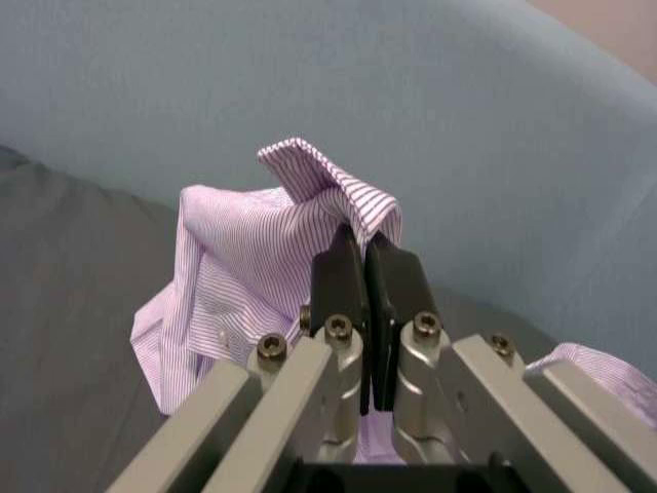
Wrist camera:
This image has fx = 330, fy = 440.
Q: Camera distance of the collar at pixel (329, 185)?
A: 14.2cm
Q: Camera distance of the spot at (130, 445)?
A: 26.9cm
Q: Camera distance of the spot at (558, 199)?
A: 57.5cm
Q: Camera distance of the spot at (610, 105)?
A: 51.5cm
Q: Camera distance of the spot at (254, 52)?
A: 42.8cm
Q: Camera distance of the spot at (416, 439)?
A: 9.5cm
